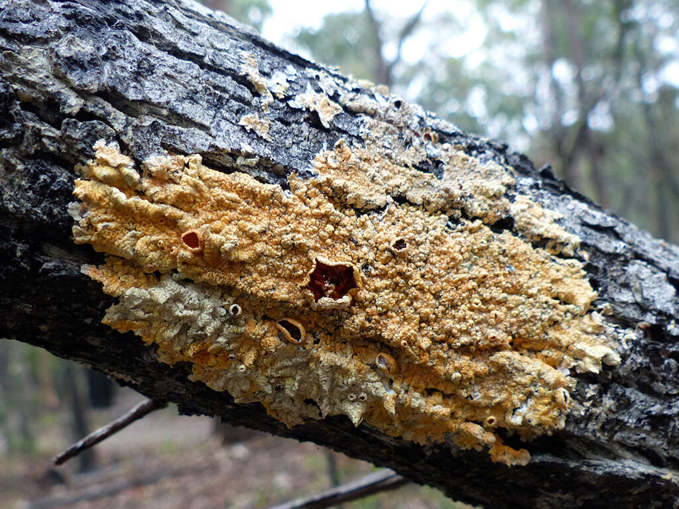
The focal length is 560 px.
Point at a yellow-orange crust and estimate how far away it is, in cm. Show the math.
Location: (347, 291)
Edge pixels: (74, 226), (616, 357)
Size in pixels = sqrt((616 - 74)^2 + (357 - 226)^2) = 558 px
Physical size: about 12.9 cm
Depth = focal length * physical size / size in pixels = 560 * 12.9 / 558 = 12.9 cm
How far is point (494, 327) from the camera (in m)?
0.137
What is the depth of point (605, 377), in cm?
14.1
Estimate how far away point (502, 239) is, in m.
0.144
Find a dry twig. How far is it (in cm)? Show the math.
Location: (110, 429)
Edge pixels: (54, 461), (166, 403)
Size in pixels = sqrt((166 - 54)^2 + (461 - 403)^2) = 126 px
Physical size: about 3.7 cm
Depth = focal length * physical size / size in pixels = 560 * 3.7 / 126 = 16.4 cm
